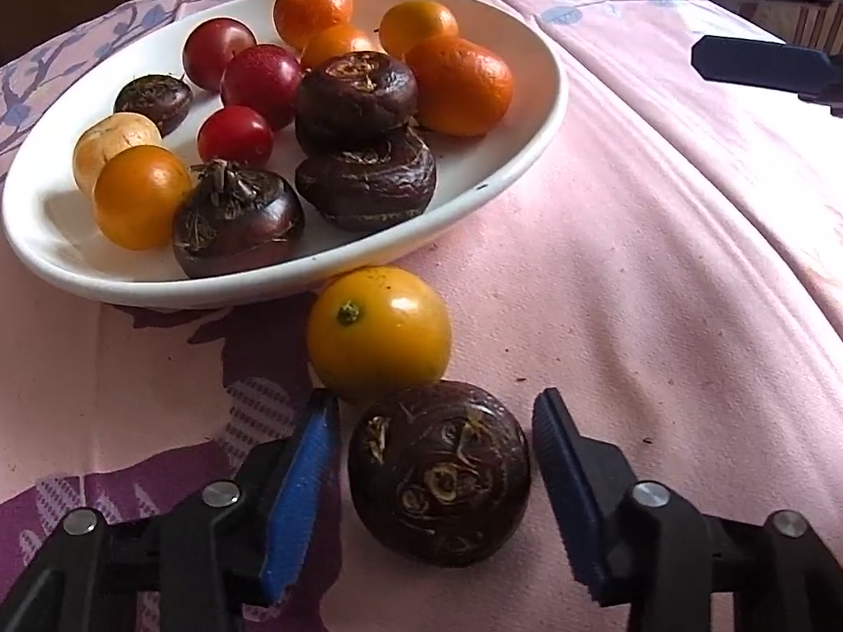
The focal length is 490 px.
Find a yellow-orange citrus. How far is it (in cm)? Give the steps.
Position in the image: (378, 330)
Edges: (308, 353), (447, 309)
Span in pixels = √((447 - 308)² + (353 - 309)²) = 146 px
Actual span ≈ 3.5 cm
Distance from the camera = focal length · actual span / span in pixels = 490 · 3.5 / 146 = 11.7 cm
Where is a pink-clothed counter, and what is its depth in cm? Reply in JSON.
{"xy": [681, 235], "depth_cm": 16.7}
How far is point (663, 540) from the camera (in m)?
0.063
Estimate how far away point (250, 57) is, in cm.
18.0
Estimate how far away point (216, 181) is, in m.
0.128
